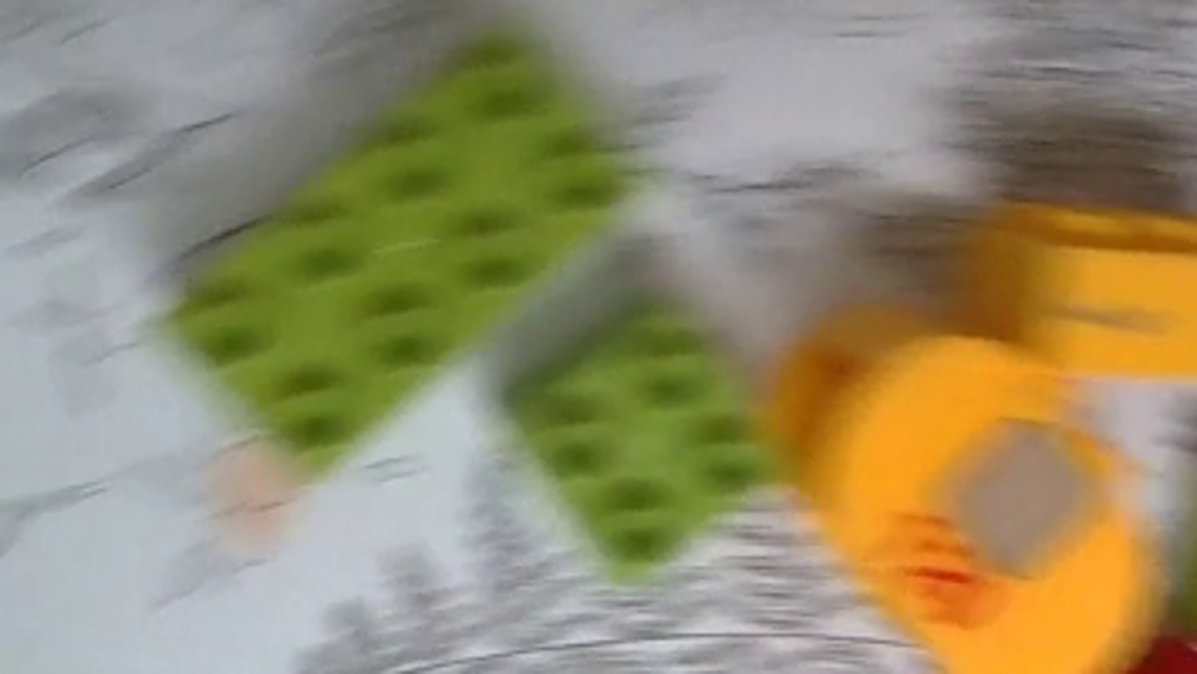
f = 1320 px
max dimension of the lime green lego at (325, 315)	0.06 meters.
distance camera to the lime green lego at (325, 315)	0.18 meters.
object width the lime green lego at (325, 315)	0.03 meters.
